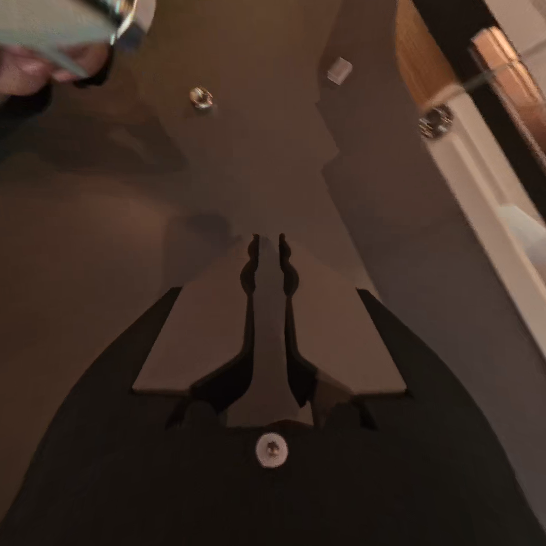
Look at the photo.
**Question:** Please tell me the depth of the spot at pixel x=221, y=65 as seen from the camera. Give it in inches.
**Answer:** 8.7

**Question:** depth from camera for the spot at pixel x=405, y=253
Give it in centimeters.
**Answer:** 19.1

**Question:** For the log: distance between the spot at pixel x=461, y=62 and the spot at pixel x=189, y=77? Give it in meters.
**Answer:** 0.204

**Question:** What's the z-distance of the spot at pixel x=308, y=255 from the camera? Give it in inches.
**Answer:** 4.5

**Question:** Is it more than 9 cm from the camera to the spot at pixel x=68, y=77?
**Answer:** yes

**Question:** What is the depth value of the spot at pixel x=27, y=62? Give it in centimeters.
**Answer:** 13.3

